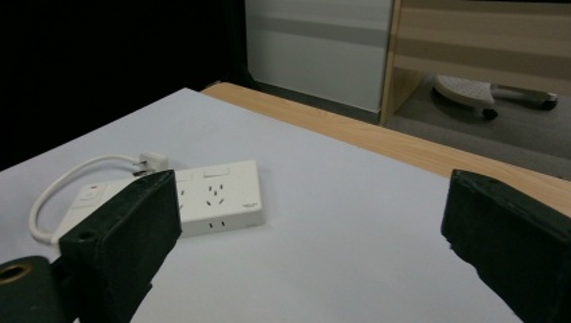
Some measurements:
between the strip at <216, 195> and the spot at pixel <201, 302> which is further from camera the strip at <216, 195>
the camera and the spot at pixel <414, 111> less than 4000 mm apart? yes
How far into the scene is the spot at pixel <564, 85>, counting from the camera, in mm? ~1050 mm
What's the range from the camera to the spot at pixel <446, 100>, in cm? ~170.3 cm
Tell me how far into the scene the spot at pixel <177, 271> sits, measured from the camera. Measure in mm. ~278 mm
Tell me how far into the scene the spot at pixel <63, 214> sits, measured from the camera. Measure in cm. ~35.2 cm
